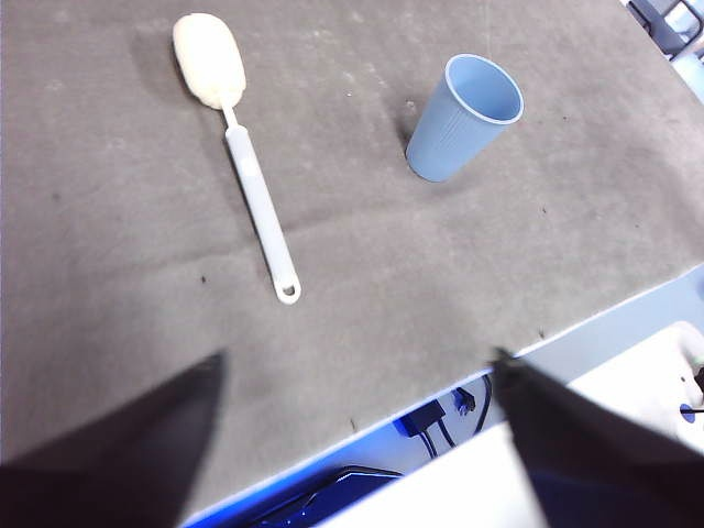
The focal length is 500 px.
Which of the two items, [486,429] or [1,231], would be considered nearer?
[1,231]

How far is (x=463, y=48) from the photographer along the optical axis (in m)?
0.674

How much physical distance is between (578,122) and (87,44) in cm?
59.8

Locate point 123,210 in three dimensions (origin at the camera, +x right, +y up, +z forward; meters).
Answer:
(-0.183, 0.042, 0.388)

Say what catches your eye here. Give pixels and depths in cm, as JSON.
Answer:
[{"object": "cup brush", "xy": [237, 143], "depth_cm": 43.2}]

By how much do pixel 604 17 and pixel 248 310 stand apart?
0.860 m

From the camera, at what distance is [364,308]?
0.427m

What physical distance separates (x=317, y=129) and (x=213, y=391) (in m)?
0.421

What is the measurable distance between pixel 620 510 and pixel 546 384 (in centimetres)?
3.0

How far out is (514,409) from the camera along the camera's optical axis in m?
0.118

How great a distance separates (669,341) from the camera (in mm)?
558

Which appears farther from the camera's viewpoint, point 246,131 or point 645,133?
point 645,133

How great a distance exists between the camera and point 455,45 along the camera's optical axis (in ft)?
2.203

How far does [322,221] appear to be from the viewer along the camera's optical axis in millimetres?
454

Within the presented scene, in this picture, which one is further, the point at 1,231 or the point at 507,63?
the point at 507,63

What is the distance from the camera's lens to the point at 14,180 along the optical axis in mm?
368

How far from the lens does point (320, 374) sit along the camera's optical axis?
15.17 inches

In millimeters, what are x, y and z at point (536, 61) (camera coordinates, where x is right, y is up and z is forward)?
(256, 296, 730)
